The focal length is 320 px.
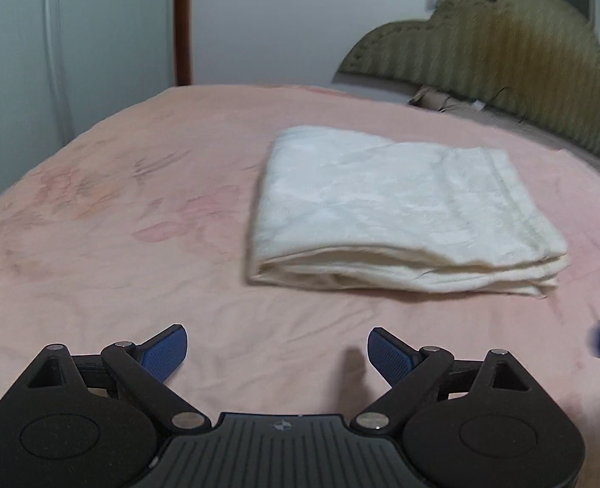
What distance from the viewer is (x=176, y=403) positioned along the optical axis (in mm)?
64

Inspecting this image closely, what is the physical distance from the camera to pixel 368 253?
0.185 m

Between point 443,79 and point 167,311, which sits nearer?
point 167,311

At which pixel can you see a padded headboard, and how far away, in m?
(495, 53), 1.146 m

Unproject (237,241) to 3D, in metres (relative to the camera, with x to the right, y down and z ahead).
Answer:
(-0.043, -0.002, 0.216)

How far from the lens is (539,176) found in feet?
1.443

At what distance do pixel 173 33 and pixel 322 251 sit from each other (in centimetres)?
161.8

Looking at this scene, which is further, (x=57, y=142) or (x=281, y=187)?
(x=57, y=142)

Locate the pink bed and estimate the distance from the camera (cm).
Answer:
[95,235], 20.2 cm

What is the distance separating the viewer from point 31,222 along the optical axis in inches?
7.95

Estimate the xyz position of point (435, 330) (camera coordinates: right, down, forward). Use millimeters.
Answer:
(81, 50, 171)

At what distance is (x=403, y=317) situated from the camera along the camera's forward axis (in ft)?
0.583

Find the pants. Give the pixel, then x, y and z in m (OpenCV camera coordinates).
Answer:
(395,208), at (0.074, -0.028, 0.238)

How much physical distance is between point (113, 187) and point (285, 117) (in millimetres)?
282

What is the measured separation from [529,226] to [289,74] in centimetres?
144.9

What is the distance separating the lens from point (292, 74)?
140.4 centimetres

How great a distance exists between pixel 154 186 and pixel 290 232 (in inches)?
6.12

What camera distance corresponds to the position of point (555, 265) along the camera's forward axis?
201 mm

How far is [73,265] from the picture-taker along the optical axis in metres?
0.175

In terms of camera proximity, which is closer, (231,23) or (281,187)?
(281,187)
